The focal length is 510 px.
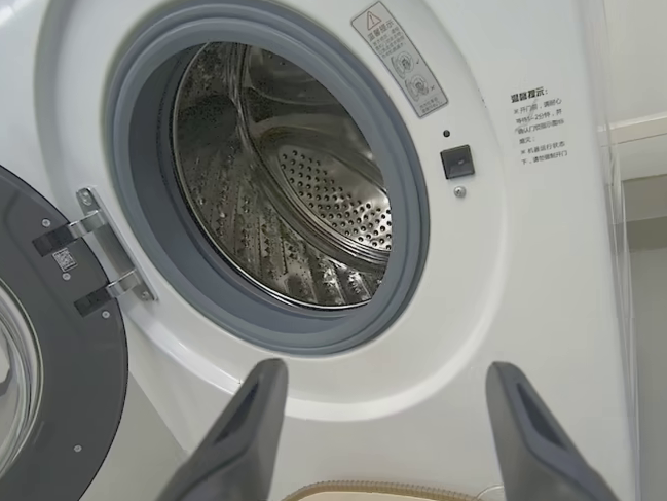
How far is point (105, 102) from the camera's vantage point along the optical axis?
1.565 ft

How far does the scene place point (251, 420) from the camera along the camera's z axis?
85mm

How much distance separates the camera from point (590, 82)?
0.291m

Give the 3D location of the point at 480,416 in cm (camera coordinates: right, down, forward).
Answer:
(13.2, 15.0, 43.9)

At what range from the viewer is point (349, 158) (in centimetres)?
72.1

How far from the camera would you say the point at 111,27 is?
435 millimetres

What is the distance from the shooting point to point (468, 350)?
418mm

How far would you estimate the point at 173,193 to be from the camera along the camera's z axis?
56.8 centimetres

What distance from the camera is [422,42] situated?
0.334m

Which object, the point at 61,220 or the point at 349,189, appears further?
the point at 349,189

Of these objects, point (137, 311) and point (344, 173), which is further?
point (344, 173)

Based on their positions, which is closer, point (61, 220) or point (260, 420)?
point (260, 420)

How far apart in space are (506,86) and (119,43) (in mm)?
318

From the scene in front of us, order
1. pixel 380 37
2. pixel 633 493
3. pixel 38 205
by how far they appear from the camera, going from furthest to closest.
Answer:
pixel 38 205
pixel 633 493
pixel 380 37

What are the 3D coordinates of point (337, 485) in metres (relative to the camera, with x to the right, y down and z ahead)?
(0.004, 0.261, 0.542)

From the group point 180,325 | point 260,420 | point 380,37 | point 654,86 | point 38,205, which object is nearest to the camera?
point 260,420

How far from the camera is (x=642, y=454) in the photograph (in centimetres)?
57.7

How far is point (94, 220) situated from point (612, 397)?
51.2 centimetres

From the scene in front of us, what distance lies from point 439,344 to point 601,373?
0.135 m

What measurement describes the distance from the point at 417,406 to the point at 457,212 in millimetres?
200

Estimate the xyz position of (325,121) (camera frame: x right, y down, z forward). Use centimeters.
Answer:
(-1.1, -17.5, 71.8)

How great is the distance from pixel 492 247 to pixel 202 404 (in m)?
0.417

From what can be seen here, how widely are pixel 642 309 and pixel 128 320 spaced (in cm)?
79.9
